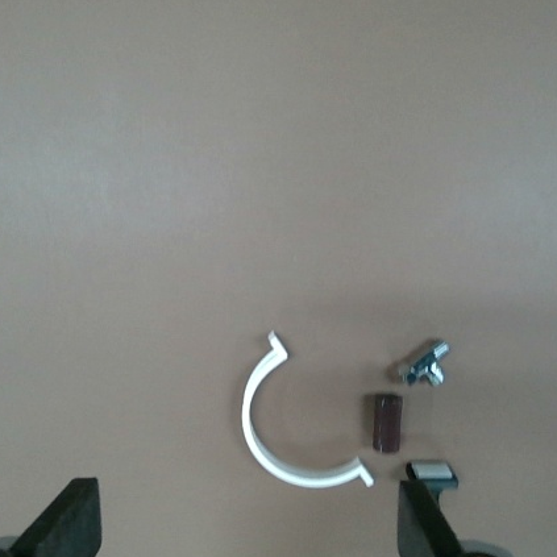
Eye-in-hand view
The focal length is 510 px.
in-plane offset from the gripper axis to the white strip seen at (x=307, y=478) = right: 3.9 cm and down: 15.3 cm
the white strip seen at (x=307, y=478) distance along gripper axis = 39.2 cm
